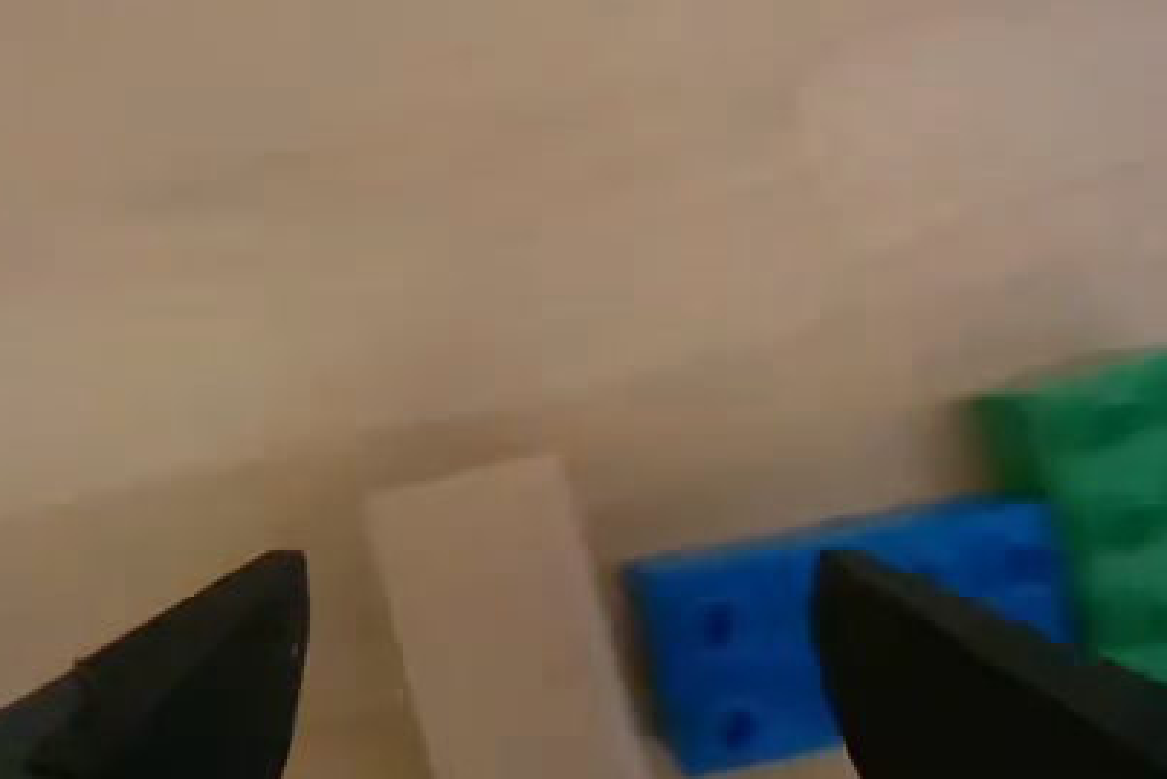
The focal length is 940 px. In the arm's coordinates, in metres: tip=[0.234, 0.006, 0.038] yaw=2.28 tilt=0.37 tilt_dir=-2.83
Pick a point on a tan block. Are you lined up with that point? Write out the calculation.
Tan block: pixel (557, 598)
Going straight down, the gripper lands at: (498, 559)
Gap right in the picture ≈ 0.008 m
Gap up in the picture ≈ -0.006 m
Picture right, in the arm's axes = (cos(yaw), sin(yaw)) = (cos(2.28), sin(2.28)) = (-0.651, 0.759)
Picture up, in the arm's axes = (-sin(yaw), cos(yaw)) = (-0.759, -0.651)
Move = gap right · picture right + gap up · picture up = 0.008 · (-0.651, 0.759) + (-0.006) · (-0.759, -0.651) = (-0.001, 0.010) m
Target = tip + move = (0.234, 0.006) + (-0.001, 0.010) = (0.233, 0.016) m
Length of the move = √((-0.001)² + 0.010²) = 0.010 m
Lined up (within 0.02 m)? 0.010 < 0.02, so yes
